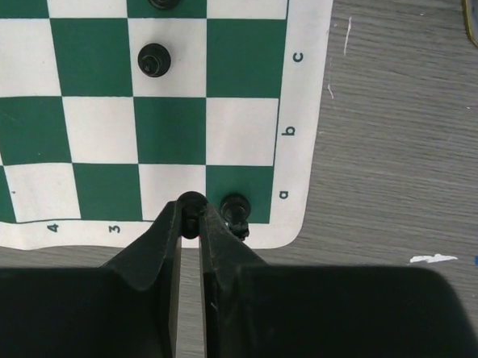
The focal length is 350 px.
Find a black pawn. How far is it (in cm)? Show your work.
Position in the image: (153, 55)
Endpoints: (154, 43), (154, 77)
Size in pixels = 77 - 43 = 34 px
Actual size: about 1.5 cm
Distance from the camera = focal length * actual size / size in pixels = 350 * 1.5 / 34 = 15.4 cm
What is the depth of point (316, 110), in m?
0.179
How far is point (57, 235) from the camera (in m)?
0.213
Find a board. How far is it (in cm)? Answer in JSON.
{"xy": [32, 147], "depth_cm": 19.0}
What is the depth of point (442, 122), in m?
0.180
